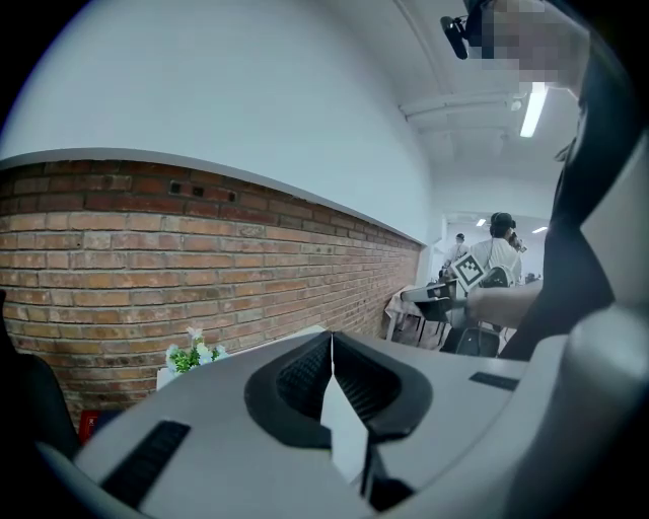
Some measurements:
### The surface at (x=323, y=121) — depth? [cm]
~54.4 cm

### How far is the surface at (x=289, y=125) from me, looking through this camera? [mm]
~444 mm

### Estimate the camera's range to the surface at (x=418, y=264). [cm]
~258.8 cm

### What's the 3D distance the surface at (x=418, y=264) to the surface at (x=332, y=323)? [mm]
~2326 mm

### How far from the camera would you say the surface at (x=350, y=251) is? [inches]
~40.5 in

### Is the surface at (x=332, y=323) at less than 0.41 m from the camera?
no

